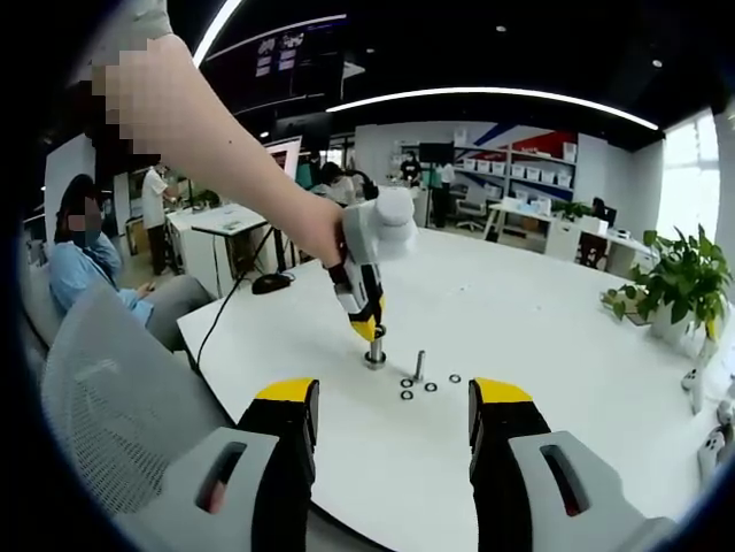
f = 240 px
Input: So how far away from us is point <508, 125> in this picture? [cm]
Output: About 425.2 centimeters from the camera.
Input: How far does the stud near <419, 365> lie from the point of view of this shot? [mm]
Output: Depth: 337 millimeters.
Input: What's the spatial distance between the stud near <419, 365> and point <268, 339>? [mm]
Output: Estimated: 291 millimeters.
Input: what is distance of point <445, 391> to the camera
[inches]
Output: About 12.9 inches.
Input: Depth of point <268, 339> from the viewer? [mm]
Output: About 417 millimeters.
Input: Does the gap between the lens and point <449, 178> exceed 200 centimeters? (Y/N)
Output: Y
